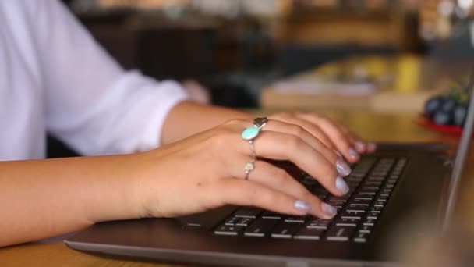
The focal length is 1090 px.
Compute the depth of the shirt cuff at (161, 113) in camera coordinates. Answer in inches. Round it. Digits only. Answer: 46
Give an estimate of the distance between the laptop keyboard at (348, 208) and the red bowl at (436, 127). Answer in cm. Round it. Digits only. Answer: 51
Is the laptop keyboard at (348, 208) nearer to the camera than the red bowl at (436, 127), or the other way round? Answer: laptop keyboard
